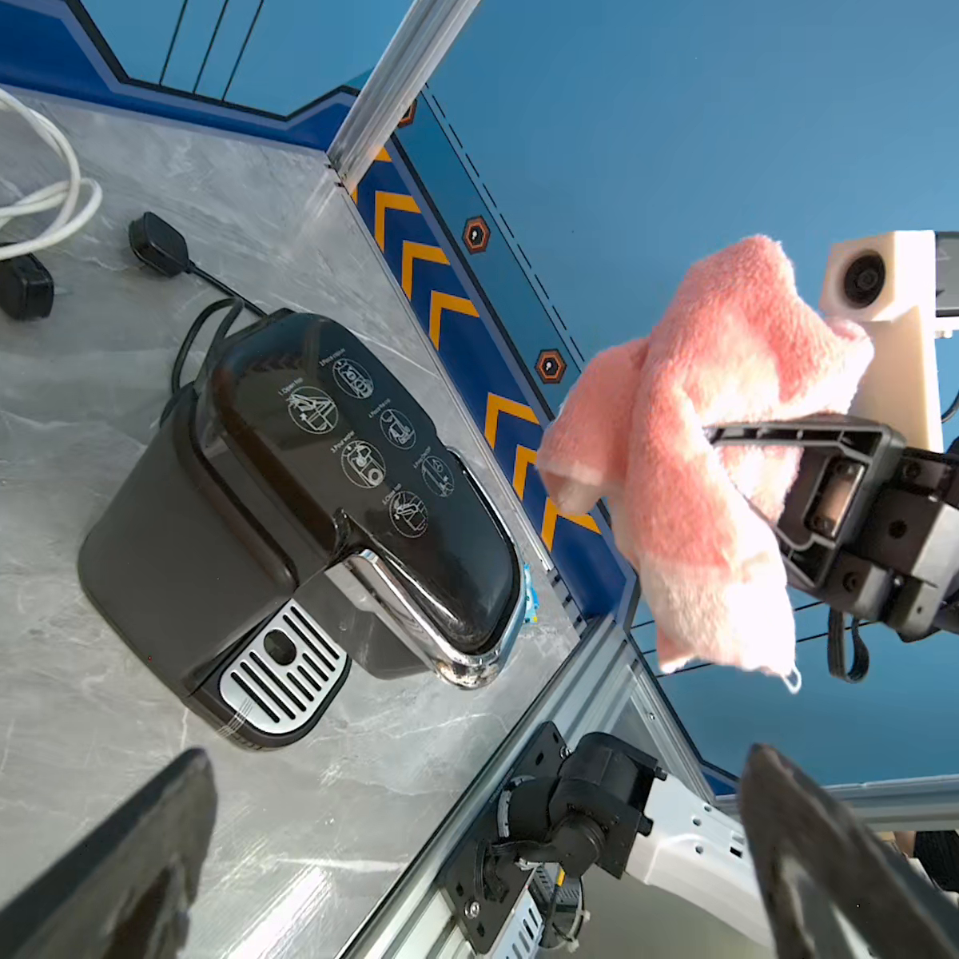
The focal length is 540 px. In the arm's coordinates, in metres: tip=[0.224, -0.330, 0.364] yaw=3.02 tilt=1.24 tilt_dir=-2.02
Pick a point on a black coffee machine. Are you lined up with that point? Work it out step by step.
Black coffee machine: at (299, 541)
Spot straight below the gripper: (61, 858)
Gap right in the image ≈ 0.011 m
Gap up in the image ≈ 0.105 m
Image right, in the arm's axes = (cos(yaw), sin(yaw)) = (cos(3.02), sin(3.02)) = (-0.993, 0.121)
Image up, in the arm's axes = (-sin(yaw), cos(yaw)) = (-0.121, -0.993)
Move = gap right * image right + gap up * image up = 0.011 * (-0.993, 0.121) + 0.105 * (-0.121, -0.993) = (-0.024, -0.103) m
Target = tip + move = (0.224, -0.330) + (-0.024, -0.103) = (0.200, -0.433) m
Distance to move = sqrt((-0.024)^2 + (-0.103)^2) = 0.106 m
Lined up (within 0.02 m)? 0.106 >= 0.02, so no
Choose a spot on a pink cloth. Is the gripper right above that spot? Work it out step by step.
Pink cloth: at (741, 357)
Spot straight below the gripper: (61, 858)
Gap right in the image ≈ 0.077 m
Gap up in the image ≈ 0.121 m
Image right, in the arm's axes = (cos(yaw), sin(yaw)) = (cos(3.02), sin(3.02)) = (-0.993, 0.121)
Image up, in the arm's axes = (-sin(yaw), cos(yaw)) = (-0.121, -0.993)
Move = gap right * image right + gap up * image up = 0.077 * (-0.993, 0.121) + 0.121 * (-0.121, -0.993) = (-0.091, -0.111) m
Target = tip + move = (0.224, -0.330) + (-0.091, -0.111) = (0.133, -0.441) m
Distance to move = sqrt((-0.091)^2 + (-0.111)^2) = 0.144 m
Lined up (within 0.02 m)? 0.144 >= 0.02, so no
